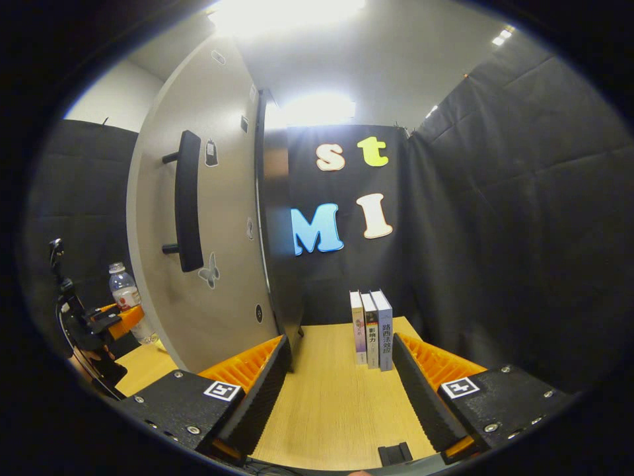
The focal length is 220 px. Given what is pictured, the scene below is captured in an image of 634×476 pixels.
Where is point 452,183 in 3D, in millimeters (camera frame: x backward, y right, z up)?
(-790, 610, 290)

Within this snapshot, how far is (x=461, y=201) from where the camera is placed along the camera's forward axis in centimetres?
73.9

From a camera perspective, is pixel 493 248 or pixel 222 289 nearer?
pixel 222 289

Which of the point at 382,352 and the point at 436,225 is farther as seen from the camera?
the point at 436,225

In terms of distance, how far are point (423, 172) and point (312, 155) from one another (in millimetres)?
673

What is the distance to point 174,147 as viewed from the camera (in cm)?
16.9

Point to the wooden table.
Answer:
[329,403]

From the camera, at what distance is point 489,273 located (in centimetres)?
58.1

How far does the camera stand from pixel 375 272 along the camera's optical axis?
1037mm

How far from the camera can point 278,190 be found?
0.60 metres

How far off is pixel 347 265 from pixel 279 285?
24.08 inches

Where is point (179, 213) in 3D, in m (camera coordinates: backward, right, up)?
(-0.150, -0.116, 0.024)

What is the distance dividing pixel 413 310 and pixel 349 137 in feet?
4.16

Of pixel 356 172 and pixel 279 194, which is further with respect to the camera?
pixel 356 172

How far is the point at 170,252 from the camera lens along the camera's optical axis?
0.16 m

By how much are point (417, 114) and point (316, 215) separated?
2788 mm

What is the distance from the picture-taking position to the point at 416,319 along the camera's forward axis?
0.95m

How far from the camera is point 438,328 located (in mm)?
783
